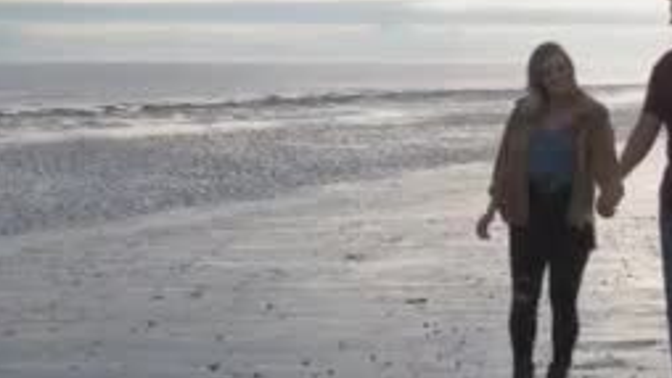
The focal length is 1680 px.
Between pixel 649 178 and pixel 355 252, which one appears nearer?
pixel 355 252

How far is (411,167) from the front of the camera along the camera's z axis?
3125 cm

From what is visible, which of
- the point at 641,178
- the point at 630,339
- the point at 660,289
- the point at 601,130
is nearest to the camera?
the point at 601,130

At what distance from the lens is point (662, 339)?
10782 millimetres

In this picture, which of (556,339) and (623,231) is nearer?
(556,339)

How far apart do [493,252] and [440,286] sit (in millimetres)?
2381

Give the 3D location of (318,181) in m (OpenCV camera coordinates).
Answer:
(-0.28, -0.13, 28.04)

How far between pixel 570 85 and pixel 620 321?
131 inches

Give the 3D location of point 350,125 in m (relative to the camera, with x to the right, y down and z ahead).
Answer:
(0.44, -1.92, 50.80)

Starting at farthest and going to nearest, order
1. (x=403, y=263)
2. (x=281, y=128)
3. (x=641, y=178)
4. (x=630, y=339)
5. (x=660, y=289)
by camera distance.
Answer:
1. (x=281, y=128)
2. (x=641, y=178)
3. (x=403, y=263)
4. (x=660, y=289)
5. (x=630, y=339)

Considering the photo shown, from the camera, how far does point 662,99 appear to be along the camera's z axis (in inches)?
325

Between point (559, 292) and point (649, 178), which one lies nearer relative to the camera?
point (559, 292)

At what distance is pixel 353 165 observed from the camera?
106 ft

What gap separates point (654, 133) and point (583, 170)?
0.50 meters

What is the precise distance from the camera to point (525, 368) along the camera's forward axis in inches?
345

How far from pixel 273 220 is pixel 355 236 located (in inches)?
101

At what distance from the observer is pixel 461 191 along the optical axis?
2453 centimetres

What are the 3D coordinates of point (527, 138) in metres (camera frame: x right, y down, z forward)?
(1.00, -0.26, 8.75)

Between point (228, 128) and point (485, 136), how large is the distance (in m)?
8.44

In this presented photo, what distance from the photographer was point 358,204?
22.8m

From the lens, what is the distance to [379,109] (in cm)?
6491

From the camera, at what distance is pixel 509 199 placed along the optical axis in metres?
8.81

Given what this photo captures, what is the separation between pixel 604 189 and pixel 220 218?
1300cm
